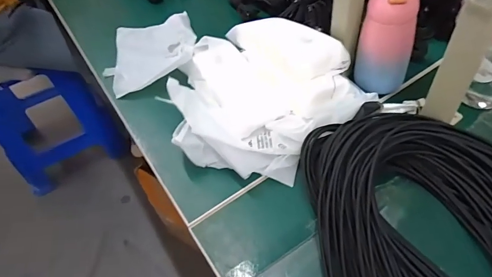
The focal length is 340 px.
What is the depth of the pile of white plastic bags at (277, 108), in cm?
48.8
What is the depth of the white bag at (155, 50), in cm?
60.9
